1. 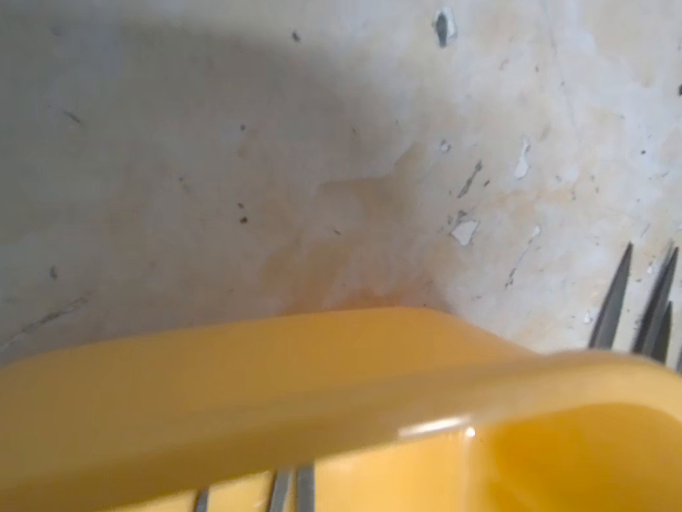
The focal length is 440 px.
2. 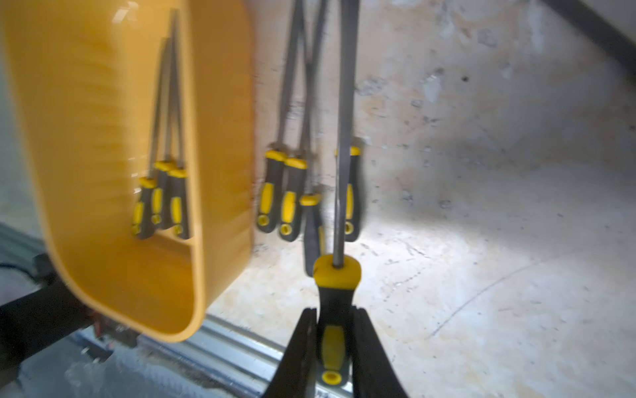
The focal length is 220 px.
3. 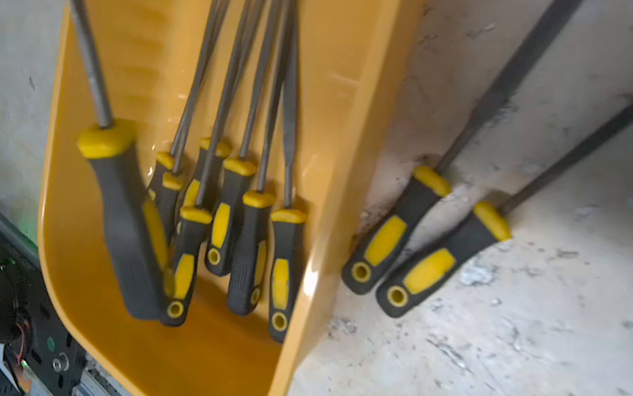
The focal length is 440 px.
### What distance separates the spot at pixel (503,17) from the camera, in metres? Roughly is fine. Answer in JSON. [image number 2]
{"answer_m": 0.12}

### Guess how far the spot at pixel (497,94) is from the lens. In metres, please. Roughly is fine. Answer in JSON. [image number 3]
{"answer_m": 0.18}

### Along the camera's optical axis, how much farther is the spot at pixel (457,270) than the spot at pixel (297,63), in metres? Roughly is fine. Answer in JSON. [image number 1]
{"answer_m": 0.02}

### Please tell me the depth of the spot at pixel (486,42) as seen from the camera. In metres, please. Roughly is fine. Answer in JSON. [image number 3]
{"answer_m": 0.19}

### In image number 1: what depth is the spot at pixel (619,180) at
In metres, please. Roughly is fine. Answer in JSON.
{"answer_m": 0.13}

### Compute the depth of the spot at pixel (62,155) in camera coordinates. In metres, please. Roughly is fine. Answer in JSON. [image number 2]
{"answer_m": 0.17}

